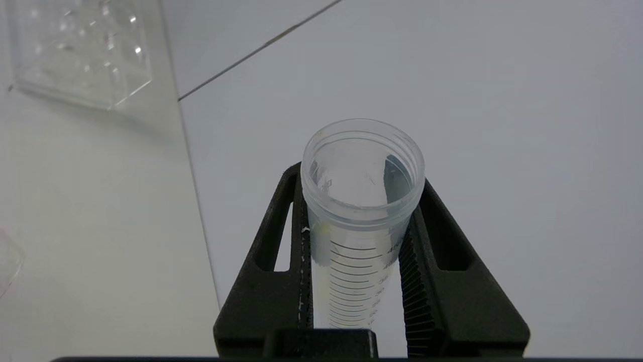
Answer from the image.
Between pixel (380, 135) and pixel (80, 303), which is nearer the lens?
In the depth comparison of pixel (80, 303) and pixel (380, 135), the closer one is pixel (380, 135).

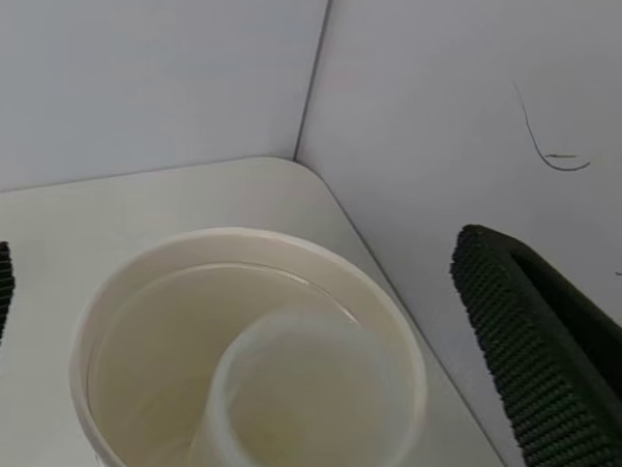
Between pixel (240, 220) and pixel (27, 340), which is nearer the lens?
In the depth comparison of pixel (27, 340) and pixel (240, 220), the closer one is pixel (27, 340).

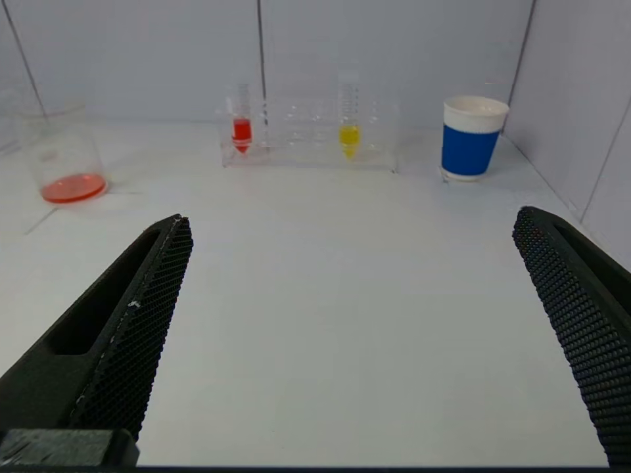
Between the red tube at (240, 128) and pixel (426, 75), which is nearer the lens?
In the depth comparison of pixel (426, 75) and the red tube at (240, 128), the closer one is the red tube at (240, 128).

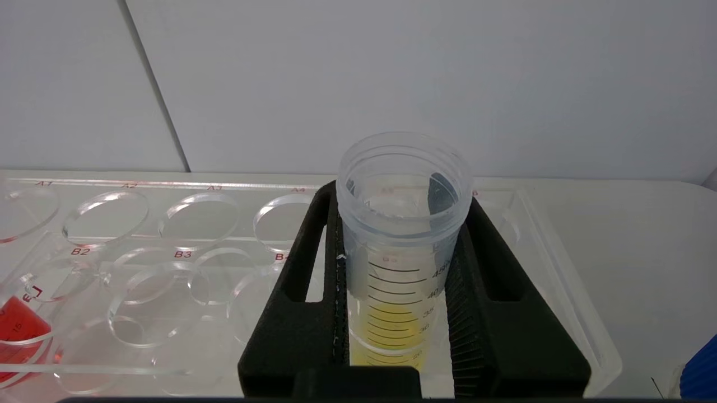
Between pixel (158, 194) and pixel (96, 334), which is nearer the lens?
In the depth comparison of pixel (96, 334) and pixel (158, 194), the closer one is pixel (96, 334).

